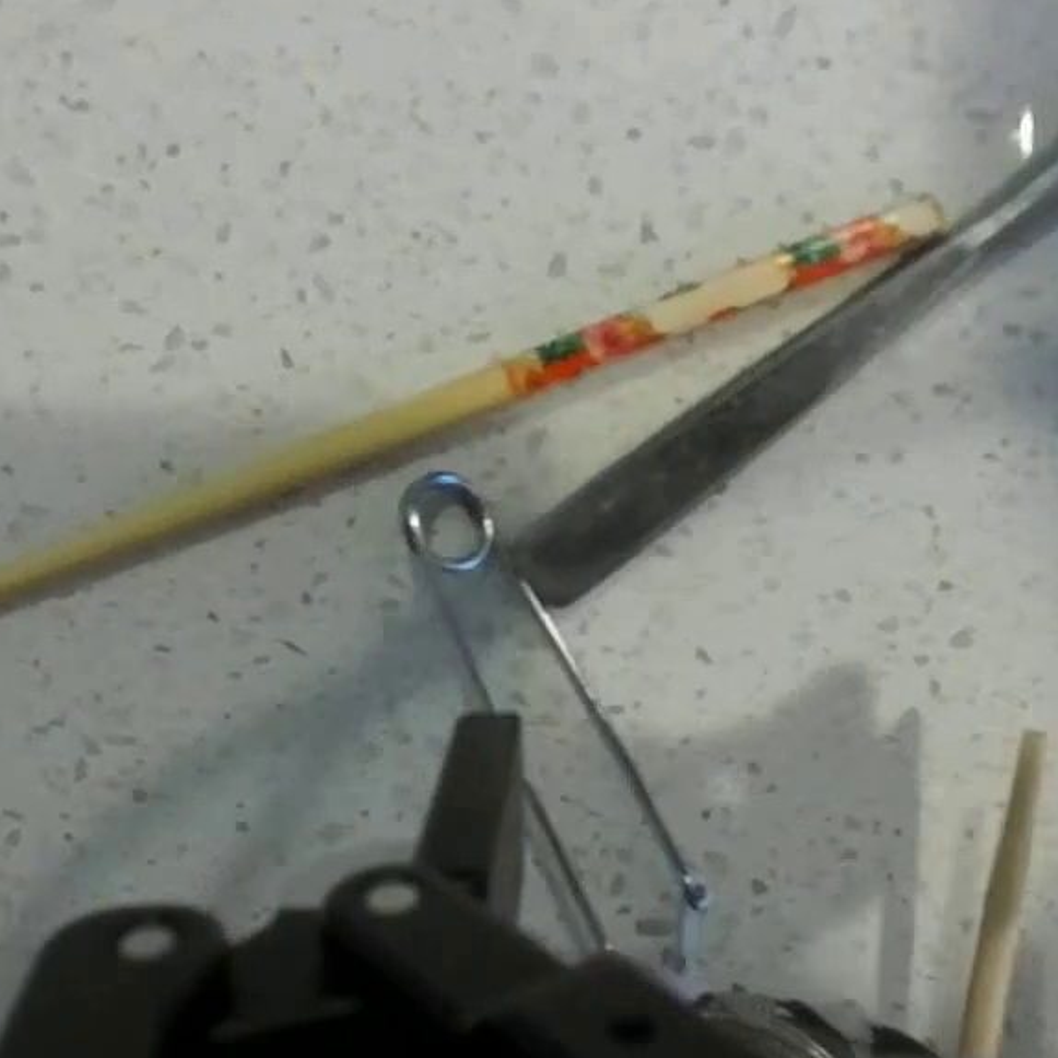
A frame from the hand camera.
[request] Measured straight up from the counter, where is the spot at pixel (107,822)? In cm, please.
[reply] Approx. 0 centimetres.
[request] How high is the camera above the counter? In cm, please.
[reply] Approx. 24 centimetres.
